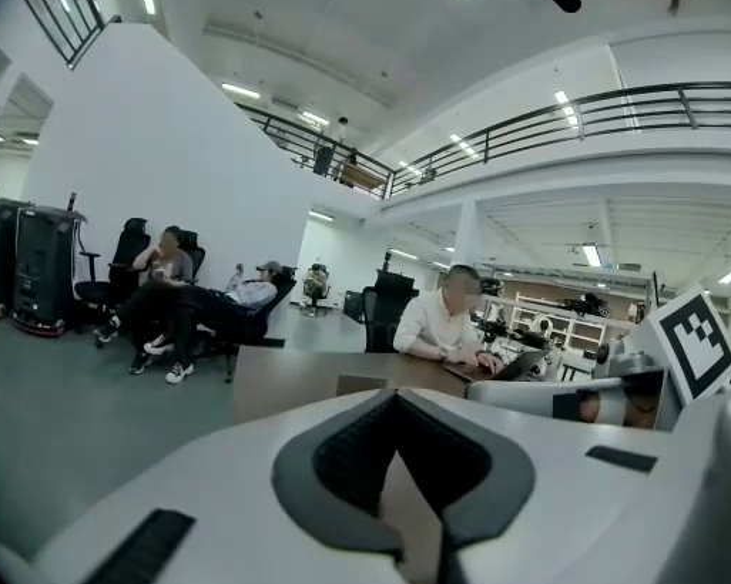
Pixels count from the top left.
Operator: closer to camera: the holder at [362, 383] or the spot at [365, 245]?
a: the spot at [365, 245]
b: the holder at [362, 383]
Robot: b
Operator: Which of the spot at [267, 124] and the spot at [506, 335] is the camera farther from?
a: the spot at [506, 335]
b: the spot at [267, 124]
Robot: b
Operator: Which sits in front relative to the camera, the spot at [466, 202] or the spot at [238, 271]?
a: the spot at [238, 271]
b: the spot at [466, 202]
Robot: a
